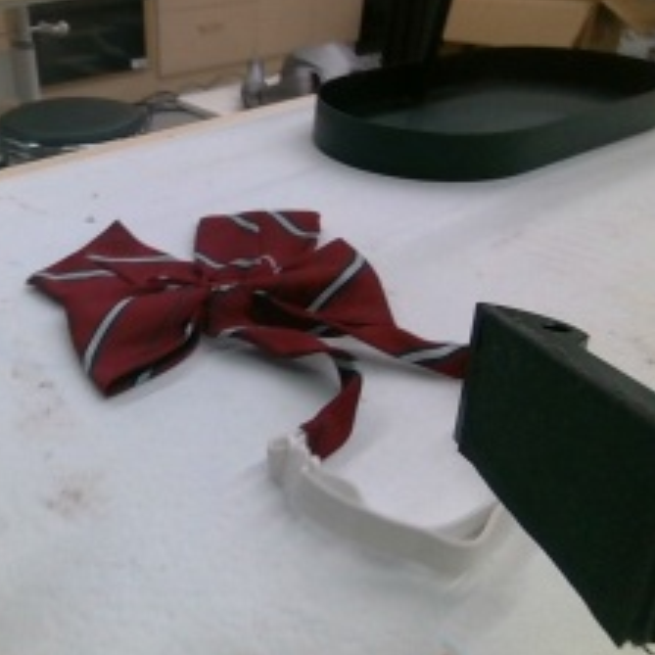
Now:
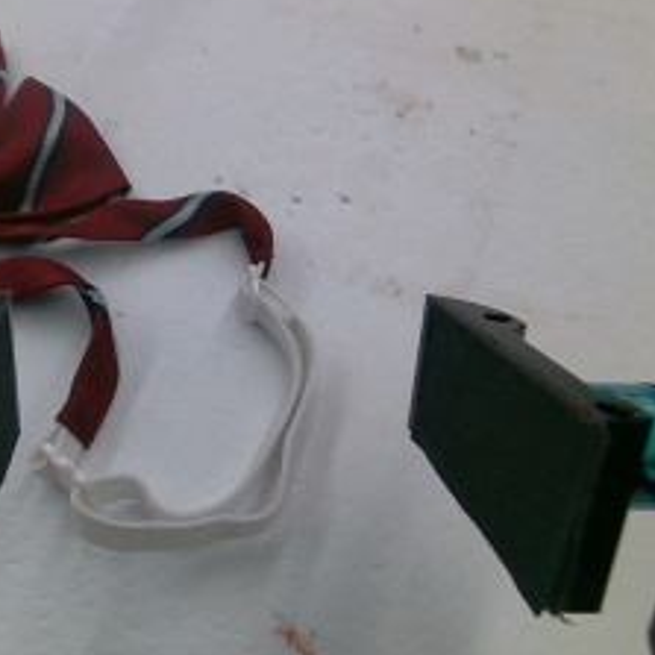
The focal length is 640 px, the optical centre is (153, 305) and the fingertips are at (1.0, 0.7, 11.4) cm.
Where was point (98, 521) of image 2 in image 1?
[320, 489]
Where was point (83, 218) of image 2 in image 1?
[356, 329]
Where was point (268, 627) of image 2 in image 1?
[437, 652]
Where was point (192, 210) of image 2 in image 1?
[445, 352]
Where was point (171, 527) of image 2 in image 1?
[381, 518]
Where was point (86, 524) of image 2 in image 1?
[307, 492]
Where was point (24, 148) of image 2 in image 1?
[324, 273]
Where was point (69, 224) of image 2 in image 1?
[344, 328]
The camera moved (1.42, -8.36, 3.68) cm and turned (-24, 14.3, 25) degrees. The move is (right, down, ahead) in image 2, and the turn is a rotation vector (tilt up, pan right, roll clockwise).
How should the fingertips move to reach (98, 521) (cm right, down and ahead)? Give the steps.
Same point in image 1: (320, 489)
Lens distortion: small
With the camera's turn undone = (320, 489) rotated by (24, -14.3, -25) degrees = (160, 171)
Parallax in y = 171 - 521 = -350 px
Pixels from centre = 171 - 305 = -134 px
Depth = (focal length * move down - pixels from centre * move ahead) / parallax = (640 * (-8.36) - (-134) * 3.68) / (-350) = (-5350.4 - (-493.12)) / (-350) = -4857.28 / (-350) = 13.9 cm
Right of the camera = (x - centre x) * depth / focal length = (98 - 153) * 13.9 / 640 = -1.2 cm
Down from the camera = (y - centre y) * depth / focal length = (521 - 305) * 13.9 / 640 = 4.7 cm
From the fingertips = (right, down, depth) - fingertips = (-1.2, 4.7, 13.9) - (1.0, 0.7, 11.4) = (-2.2, 4.0, 2.5) cm
Is that point where the fingertips would close? no
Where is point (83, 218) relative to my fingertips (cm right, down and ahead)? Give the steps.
Same point in image 1: (356, 329)
Lens distortion: small
With the camera's turn undone = (356, 329) rotated by (24, -14.3, -25) degrees = (134, 0)
Parallax in y = 0 - 218 = -218 px
Pixels from centre = 0 - 305 = -305 px
Depth = (focal length * move down - pixels from centre * move ahead) / parallax = (640 * (-8.36) - (-305) * 3.68) / (-218) = (-5350.4 - (-1122.4)) / (-218) = -4228 / (-218) = 19.4 cm
Right of the camera = (x - centre x) * depth / focal length = (83 - 153) * 19.4 / 640 = -2.1 cm
Down from the camera = (y - centre y) * depth / focal length = (218 - 305) * 19.4 / 640 = -2.6 cm
From the fingertips = (right, down, depth) - fingertips = (-2.1, -2.6, 19.4) - (1.0, 0.7, 11.4) = (-3.1, -3.3, 8.0) cm
Is that point where the fingertips would close? no
